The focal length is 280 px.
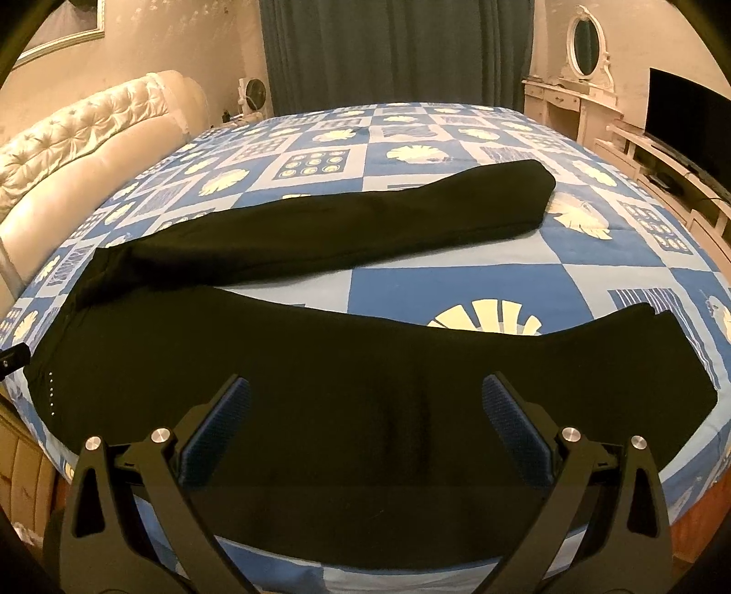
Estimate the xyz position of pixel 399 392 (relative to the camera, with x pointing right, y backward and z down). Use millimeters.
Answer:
(21, -169, 62)

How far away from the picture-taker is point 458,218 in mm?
301

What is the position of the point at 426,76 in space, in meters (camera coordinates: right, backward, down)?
(0.586, -2.110, -2.134)

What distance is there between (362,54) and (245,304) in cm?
292.5

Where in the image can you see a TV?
[685, 119]

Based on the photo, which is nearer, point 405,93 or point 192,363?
point 192,363

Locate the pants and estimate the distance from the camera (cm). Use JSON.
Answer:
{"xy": [320, 366], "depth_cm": 18.7}

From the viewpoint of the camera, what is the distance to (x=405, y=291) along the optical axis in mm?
243

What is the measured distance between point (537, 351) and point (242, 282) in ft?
0.904

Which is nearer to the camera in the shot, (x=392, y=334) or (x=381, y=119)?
(x=392, y=334)

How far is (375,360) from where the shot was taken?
18.7 cm

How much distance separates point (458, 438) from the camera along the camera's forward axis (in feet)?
0.469

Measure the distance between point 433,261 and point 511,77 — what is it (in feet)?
10.222

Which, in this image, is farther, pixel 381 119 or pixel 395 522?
pixel 381 119

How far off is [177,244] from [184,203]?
325 mm

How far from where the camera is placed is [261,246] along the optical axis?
0.924ft

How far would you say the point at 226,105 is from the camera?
1.834 meters

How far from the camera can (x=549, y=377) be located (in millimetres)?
160

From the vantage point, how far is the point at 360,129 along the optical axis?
2.432ft
